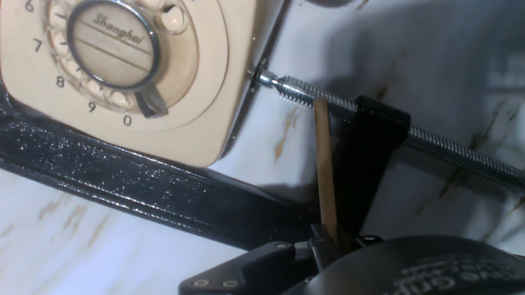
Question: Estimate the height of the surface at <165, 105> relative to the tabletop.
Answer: 64 millimeters

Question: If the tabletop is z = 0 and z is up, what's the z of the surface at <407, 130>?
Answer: 29 millimeters

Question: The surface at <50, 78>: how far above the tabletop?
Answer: 57 millimeters

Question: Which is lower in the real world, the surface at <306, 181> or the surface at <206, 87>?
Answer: The surface at <306, 181>

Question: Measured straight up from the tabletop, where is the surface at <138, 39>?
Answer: 87 millimeters

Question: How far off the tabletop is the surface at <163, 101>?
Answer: 65 millimeters

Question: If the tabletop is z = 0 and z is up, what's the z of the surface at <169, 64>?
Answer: 77 millimeters

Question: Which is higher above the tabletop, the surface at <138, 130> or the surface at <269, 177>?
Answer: The surface at <138, 130>

